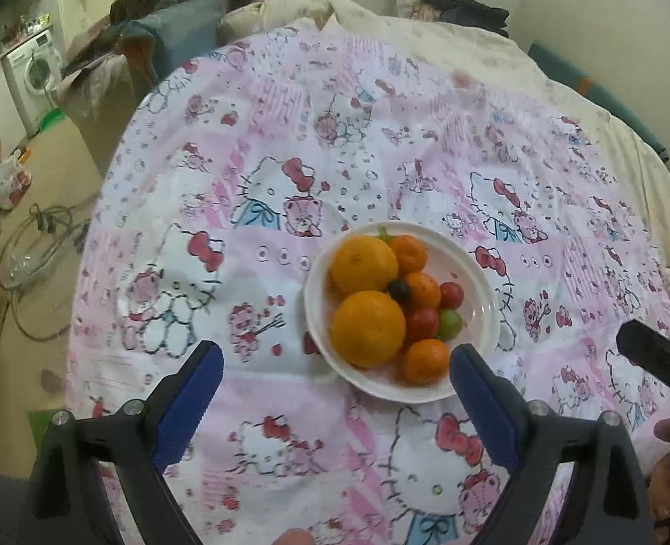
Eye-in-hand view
Determine whether pixel x=541, y=298 or pixel x=350, y=340 is closer to the camera.
Answer: pixel x=350, y=340
Which sits in front relative to the camera, pixel x=240, y=149 or pixel x=238, y=200?
Answer: pixel x=238, y=200
is pixel x=86, y=349 behind pixel x=194, y=57 depth-wise
Answer yes or no.
Answer: no
how far away is the white bowl at x=474, y=295 from the camera in this shot
Round it. Don't use digits.
Answer: thirty centimetres
